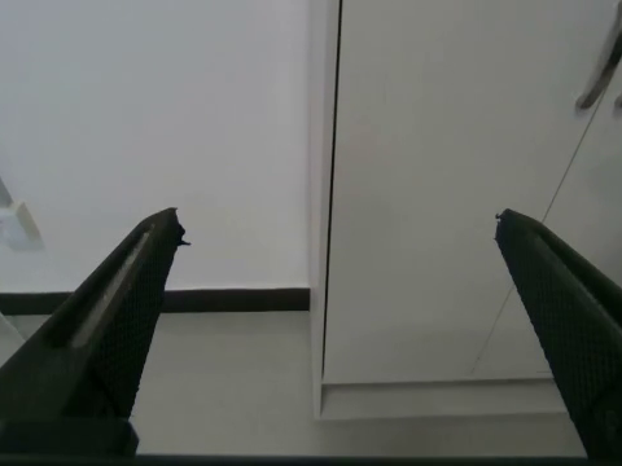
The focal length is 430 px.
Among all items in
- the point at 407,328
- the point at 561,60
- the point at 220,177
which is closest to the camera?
the point at 561,60

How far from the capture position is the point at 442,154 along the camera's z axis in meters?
0.38

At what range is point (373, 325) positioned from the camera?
52.9cm

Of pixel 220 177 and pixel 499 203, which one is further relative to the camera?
pixel 220 177

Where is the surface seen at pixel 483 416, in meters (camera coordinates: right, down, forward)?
(0.294, 0.313, 0.725)

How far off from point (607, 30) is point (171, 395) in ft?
2.46

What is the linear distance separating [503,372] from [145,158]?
2.048 feet

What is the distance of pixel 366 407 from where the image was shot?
707 millimetres

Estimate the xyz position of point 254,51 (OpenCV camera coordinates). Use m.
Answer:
(-0.074, -0.236, 0.553)

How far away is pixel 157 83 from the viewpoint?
1.882ft

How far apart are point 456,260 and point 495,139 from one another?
5.70 inches

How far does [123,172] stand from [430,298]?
0.49 m

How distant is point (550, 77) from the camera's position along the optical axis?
34.1 centimetres

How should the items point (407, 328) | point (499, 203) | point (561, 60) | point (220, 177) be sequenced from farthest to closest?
point (220, 177)
point (407, 328)
point (499, 203)
point (561, 60)

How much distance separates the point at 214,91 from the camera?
58.2 centimetres

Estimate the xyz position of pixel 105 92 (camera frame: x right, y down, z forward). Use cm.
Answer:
(-28.1, -19.2, 57.7)

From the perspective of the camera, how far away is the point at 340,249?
441mm

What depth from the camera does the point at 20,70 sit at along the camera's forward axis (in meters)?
0.55

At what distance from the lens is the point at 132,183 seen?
0.66m

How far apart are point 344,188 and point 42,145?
1.598ft

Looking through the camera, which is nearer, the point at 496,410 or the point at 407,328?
the point at 407,328

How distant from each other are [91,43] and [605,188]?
0.61 m

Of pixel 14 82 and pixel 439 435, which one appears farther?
pixel 439 435
